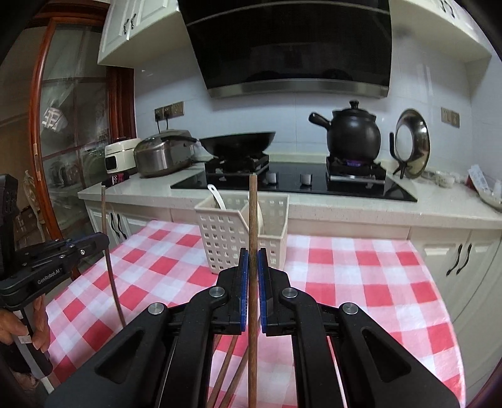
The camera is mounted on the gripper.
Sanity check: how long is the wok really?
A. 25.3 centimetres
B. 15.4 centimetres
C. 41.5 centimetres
A.
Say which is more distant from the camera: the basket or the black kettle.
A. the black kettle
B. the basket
A.
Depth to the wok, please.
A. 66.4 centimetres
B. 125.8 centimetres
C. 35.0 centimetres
A.
